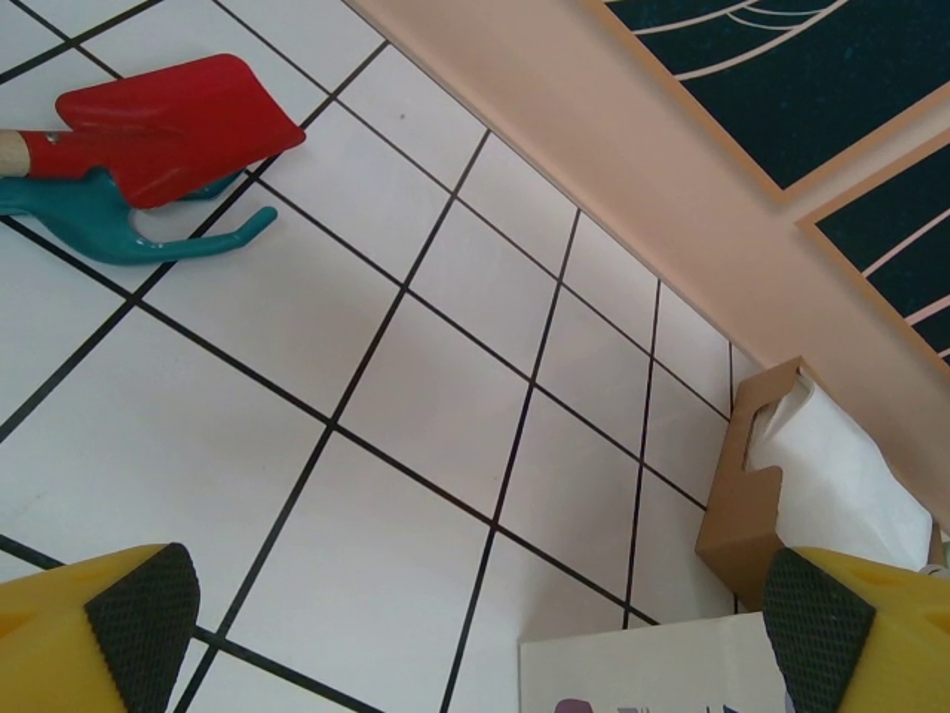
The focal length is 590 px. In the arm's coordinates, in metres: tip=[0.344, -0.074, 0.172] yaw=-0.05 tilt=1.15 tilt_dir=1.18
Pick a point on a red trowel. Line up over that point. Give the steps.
Red trowel: at (178, 127)
Going straight down, the gripper lands at: (199, 661)
Offset right in the image ≈ -0.069 m
Offset up in the image ≈ 0.213 m
Image right, in the arm's axes = (cos(yaw), sin(yaw)) = (cos(-0.05), sin(-0.05)) = (0.999, -0.050)
Image up, in the arm's axes = (-sin(yaw), cos(yaw)) = (0.050, 0.999)
Move = offset right × image right + offset up × image up = -0.069 × (0.999, -0.050) + 0.213 × (0.050, 0.999) = (-0.058, 0.216) m
New position = tip + move = (0.344, -0.074) + (-0.058, 0.216) = (0.286, 0.142) m
Length of the move = √((-0.058)² + 0.216²) = 0.224 m
Lined up to begin with (within 0.02 m)? 0.224 ≥ 0.02, so no
